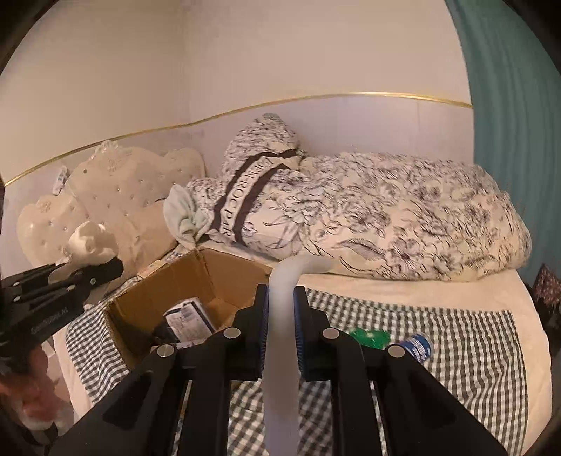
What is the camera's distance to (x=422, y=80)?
72.3 centimetres

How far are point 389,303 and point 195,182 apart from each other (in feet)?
2.571

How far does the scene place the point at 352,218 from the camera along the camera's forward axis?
53.3cm

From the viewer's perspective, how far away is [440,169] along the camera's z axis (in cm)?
59.4

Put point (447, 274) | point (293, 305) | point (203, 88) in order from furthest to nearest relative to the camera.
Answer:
1. point (203, 88)
2. point (447, 274)
3. point (293, 305)

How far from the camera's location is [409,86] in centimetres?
78.1

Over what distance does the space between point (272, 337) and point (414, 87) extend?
1279 mm

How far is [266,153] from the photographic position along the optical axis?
2.448 feet

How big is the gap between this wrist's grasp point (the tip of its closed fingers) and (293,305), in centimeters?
2.4

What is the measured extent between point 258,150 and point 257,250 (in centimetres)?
40.6

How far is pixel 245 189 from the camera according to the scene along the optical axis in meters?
0.639

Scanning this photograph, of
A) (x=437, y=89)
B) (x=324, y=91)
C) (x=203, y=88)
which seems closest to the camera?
(x=437, y=89)

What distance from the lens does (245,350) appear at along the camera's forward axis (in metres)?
0.068

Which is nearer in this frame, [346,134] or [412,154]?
[412,154]

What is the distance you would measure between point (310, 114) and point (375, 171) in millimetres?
706

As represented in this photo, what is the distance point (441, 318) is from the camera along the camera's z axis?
1.118ft

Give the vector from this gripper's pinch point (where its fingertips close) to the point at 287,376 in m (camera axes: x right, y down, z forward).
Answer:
(0.002, 0.026, -0.047)

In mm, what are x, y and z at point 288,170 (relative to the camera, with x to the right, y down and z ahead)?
(26, -217, 699)

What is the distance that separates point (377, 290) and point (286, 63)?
53.40 inches

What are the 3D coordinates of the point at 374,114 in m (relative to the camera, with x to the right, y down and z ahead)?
(0.513, -0.653, 0.960)

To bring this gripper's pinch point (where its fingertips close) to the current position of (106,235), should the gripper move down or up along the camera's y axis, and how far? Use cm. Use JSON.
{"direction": "up", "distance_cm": 3.6}

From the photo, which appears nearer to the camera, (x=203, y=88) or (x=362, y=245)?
(x=362, y=245)

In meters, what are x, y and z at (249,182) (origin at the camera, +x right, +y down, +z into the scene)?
(-0.093, -0.164, 0.646)

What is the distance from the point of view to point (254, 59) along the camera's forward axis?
112.2 centimetres

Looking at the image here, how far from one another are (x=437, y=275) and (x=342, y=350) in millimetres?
546

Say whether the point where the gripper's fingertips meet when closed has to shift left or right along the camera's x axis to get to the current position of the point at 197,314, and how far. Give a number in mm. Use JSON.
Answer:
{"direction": "left", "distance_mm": 163}

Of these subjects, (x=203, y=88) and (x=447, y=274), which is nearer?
(x=447, y=274)
